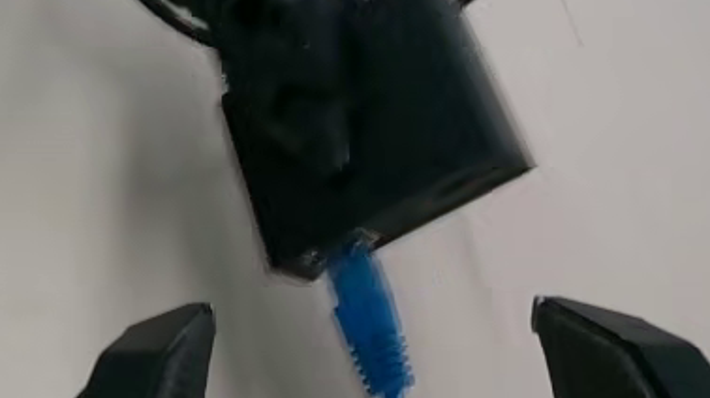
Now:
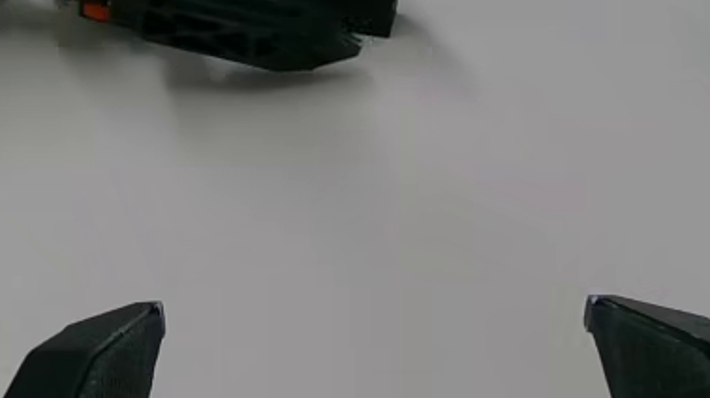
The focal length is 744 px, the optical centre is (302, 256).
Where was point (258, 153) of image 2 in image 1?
hidden
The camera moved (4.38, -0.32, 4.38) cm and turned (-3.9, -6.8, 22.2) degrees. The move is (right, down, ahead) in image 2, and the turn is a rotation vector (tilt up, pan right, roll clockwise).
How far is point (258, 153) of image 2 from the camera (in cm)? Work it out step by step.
Match in image 1: hidden, so can't triangulate
Estimated depth ~ 24.3 cm
